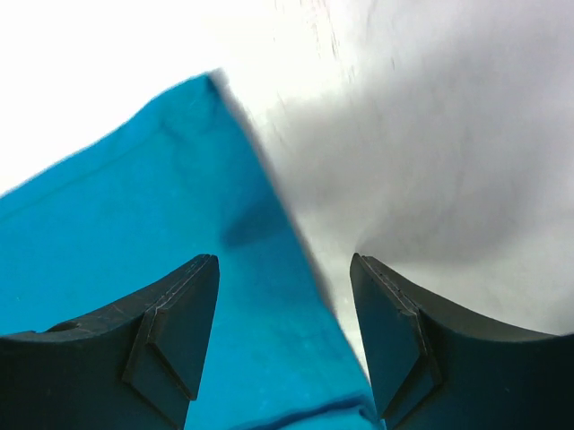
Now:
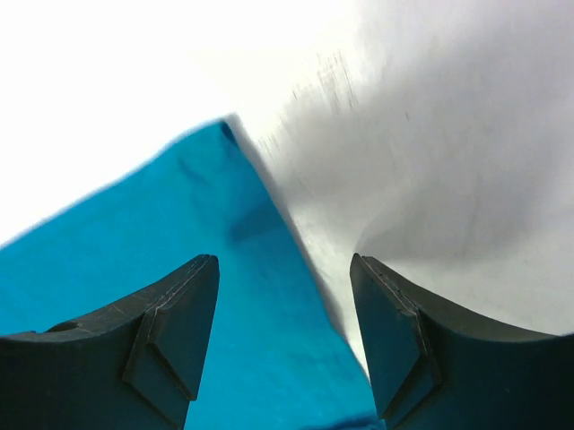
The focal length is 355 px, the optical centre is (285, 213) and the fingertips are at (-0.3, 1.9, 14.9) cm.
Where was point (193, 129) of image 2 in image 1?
[176, 83]
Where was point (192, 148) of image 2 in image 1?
[174, 105]
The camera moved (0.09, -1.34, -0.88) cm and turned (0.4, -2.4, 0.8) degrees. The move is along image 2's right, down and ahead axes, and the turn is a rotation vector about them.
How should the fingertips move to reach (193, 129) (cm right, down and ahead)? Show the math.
Match in image 1: (176, 83)
Lens distortion: small
Corrected for the turn = (176, 83) rotated by (-0.4, 2.4, -0.8) degrees = (191, 89)
Parallax in y = 89 - 129 = -40 px
Pixels from centre = 89 - 213 = -124 px
Depth = (focal length × move down - pixels from centre × move ahead) / parallax = (355 × (-1.34) - (-124) × (-0.88)) / (-40) = (-475.7 - 109.12) / (-40) = -584.82 / (-40) = 14.6 cm
Right of the camera = (x - centre x) × depth / focal length = (193 - 285) × 14.6 / 355 = -3.8 cm
Down from the camera = (y - centre y) × depth / focal length = (129 - 213) × 14.6 / 355 = -3.5 cm
Offset = (right, down, depth) - fingertips = (-3.8, -3.5, 14.6) - (-0.3, 1.9, 14.9) = (-3.5, -5.4, -0.3) cm
Between the fingers? no
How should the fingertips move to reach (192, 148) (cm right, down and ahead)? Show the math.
Match in image 1: (174, 105)
Lens distortion: small
Corrected for the turn = (174, 105) rotated by (-0.4, 2.4, -0.8) degrees = (189, 110)
Parallax in y = 110 - 148 = -38 px
Pixels from centre = 110 - 213 = -103 px
Depth = (focal length × move down - pixels from centre × move ahead) / parallax = (355 × (-1.34) - (-103) × (-0.88)) / (-38) = (-475.7 - 90.64) / (-38) = -566.34 / (-38) = 14.9 cm
Right of the camera = (x - centre x) × depth / focal length = (192 - 285) × 14.9 / 355 = -3.9 cm
Down from the camera = (y - centre y) × depth / focal length = (148 - 213) × 14.9 / 355 = -2.7 cm
Offset = (right, down, depth) - fingertips = (-3.9, -2.7, 14.9) - (-0.3, 1.9, 14.9) = (-3.6, -4.6, 0.0) cm
Between the fingers? no
